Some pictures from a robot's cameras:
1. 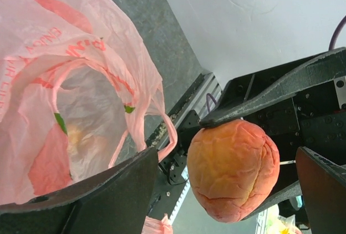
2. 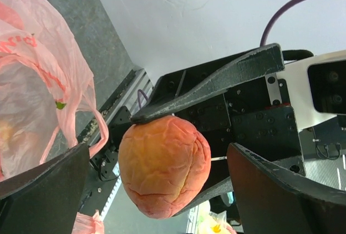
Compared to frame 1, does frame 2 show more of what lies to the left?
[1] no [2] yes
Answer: 1
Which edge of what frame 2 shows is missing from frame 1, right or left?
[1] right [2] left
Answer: 1
